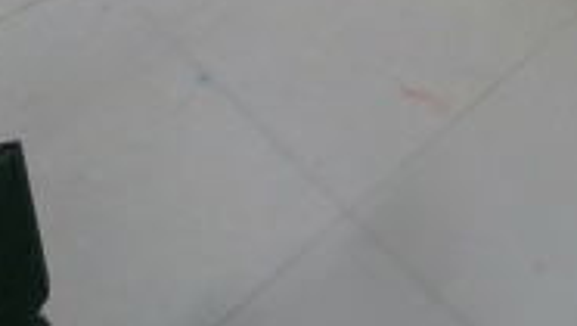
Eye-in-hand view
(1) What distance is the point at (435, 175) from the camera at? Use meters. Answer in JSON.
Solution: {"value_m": 0.167}
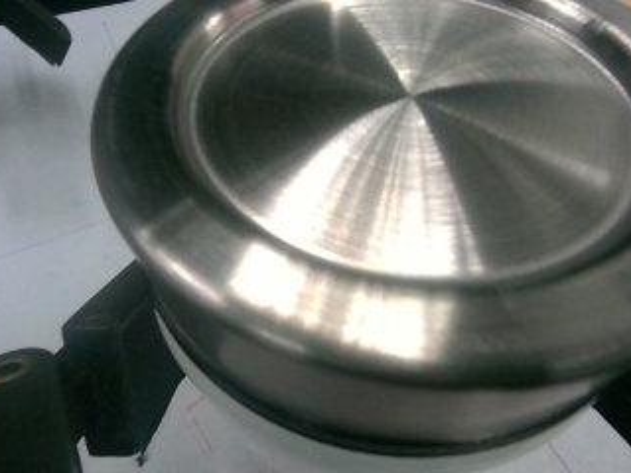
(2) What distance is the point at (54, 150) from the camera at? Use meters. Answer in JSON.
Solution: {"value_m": 0.265}
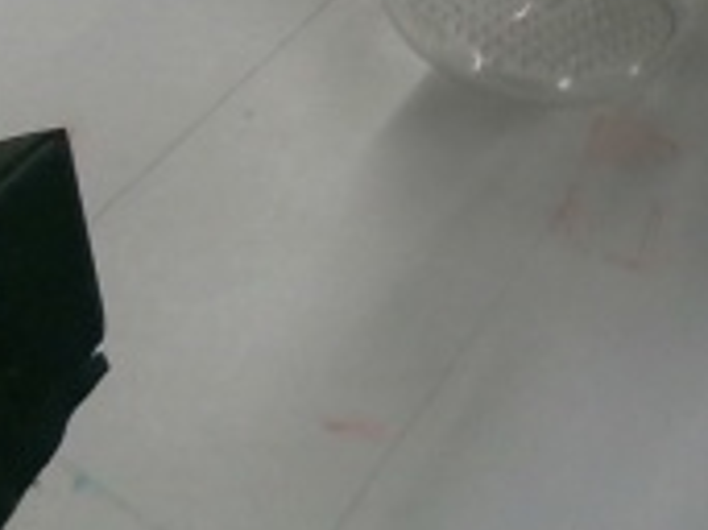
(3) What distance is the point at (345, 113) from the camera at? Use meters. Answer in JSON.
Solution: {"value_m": 0.246}
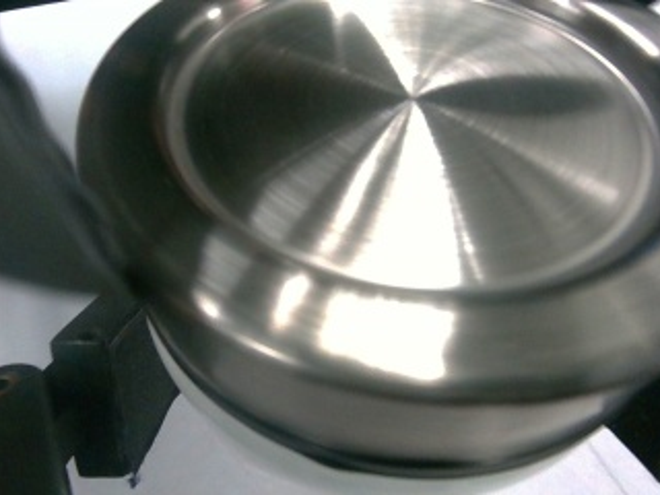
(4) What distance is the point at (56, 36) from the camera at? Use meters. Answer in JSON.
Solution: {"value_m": 0.326}
